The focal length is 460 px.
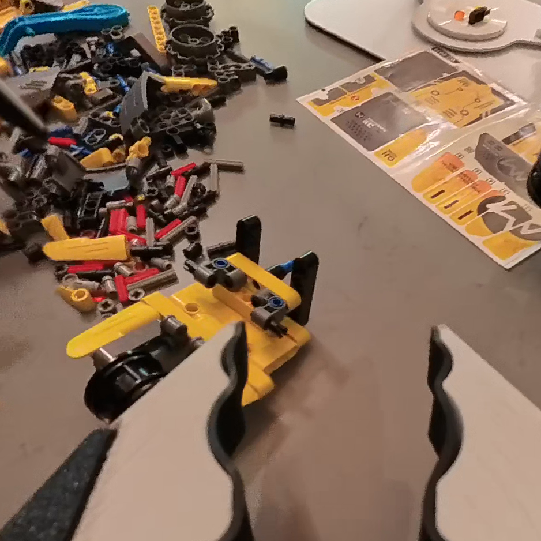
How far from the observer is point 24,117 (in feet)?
0.85

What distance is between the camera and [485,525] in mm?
61

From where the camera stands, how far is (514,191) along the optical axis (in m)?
0.27

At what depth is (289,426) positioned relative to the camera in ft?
0.60

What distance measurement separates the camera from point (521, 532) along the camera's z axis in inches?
2.32

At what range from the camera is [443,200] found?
0.887 ft

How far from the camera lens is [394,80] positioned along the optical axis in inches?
13.97

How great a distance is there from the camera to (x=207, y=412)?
9.5 cm

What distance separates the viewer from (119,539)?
0.221ft
